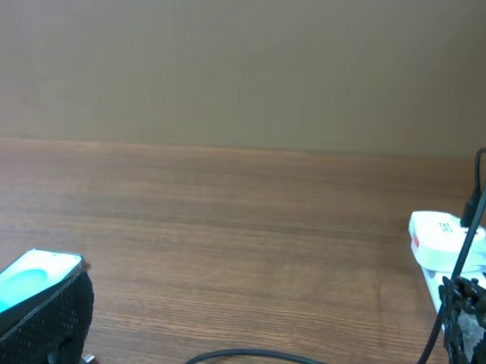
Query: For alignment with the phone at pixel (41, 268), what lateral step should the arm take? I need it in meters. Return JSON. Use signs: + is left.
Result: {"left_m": 0.226}
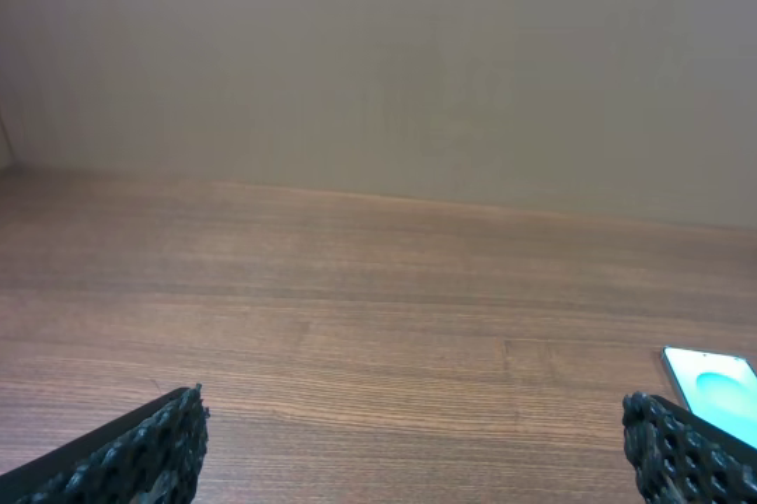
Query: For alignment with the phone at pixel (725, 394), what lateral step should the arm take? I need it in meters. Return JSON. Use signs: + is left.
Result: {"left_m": -0.228}
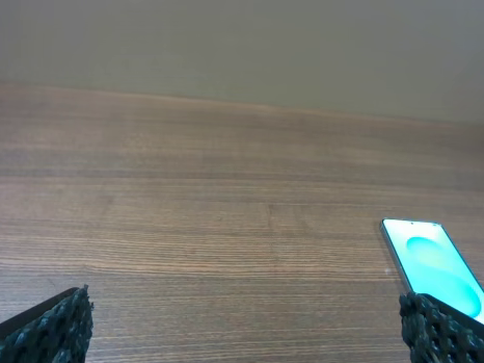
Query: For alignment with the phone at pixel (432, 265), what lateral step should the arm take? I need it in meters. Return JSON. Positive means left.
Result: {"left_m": -0.171}
